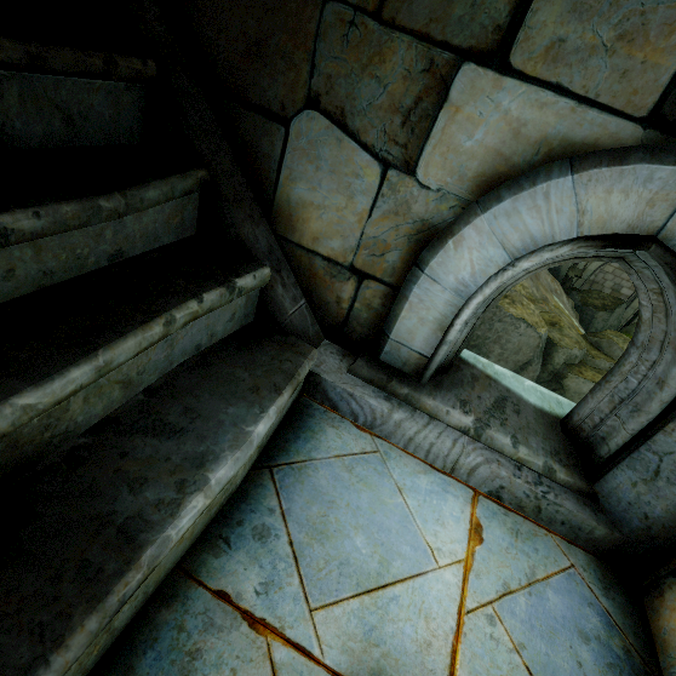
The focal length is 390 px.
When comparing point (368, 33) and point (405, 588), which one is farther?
point (368, 33)

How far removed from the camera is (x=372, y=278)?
5.94ft

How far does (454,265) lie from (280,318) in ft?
2.53

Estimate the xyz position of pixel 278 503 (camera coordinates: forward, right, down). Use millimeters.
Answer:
(1358, -215, 591)

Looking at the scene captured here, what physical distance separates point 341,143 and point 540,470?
1618 mm

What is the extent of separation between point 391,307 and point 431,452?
684 millimetres

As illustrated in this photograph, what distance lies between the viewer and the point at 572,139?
133 centimetres

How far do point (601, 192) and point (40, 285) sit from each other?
177cm

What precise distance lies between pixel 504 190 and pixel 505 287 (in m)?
0.43

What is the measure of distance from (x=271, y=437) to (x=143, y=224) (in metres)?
0.93

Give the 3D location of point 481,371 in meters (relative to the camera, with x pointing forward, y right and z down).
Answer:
(2.14, 0.79, 0.19)

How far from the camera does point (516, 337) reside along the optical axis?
14.1 m

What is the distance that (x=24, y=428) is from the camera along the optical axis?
0.87 meters

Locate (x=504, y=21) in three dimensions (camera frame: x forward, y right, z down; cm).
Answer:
(126, 52, -100)

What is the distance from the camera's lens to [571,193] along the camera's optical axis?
1349 millimetres

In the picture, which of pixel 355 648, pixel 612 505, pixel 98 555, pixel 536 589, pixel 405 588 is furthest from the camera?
pixel 612 505

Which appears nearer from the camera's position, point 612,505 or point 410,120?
point 410,120

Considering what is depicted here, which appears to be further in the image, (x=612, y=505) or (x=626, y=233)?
(x=612, y=505)

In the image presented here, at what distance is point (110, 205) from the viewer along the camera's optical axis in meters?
1.19

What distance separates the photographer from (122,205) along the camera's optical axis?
48.3 inches

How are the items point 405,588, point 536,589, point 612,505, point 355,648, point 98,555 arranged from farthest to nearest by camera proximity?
point 612,505 → point 536,589 → point 405,588 → point 355,648 → point 98,555

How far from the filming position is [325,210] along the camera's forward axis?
5.75 feet

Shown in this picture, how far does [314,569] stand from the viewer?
47.8 inches
